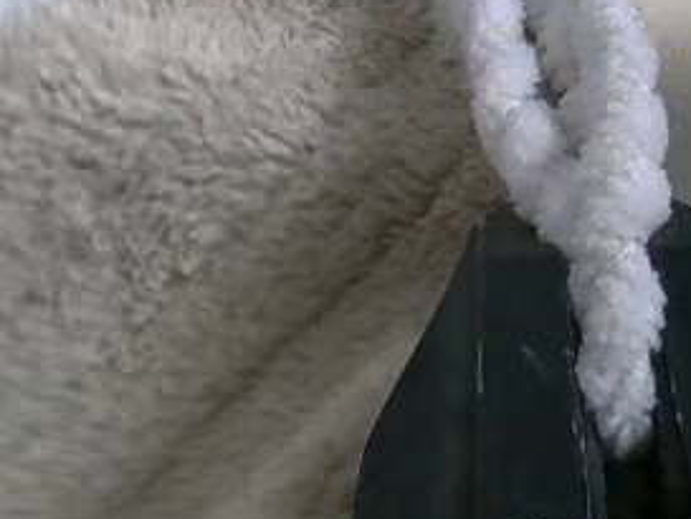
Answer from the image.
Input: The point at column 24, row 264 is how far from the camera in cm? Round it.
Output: 10 cm
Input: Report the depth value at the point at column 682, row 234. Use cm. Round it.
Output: 7 cm
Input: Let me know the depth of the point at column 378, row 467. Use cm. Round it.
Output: 6 cm
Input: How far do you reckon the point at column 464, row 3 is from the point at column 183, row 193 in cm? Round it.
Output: 3 cm
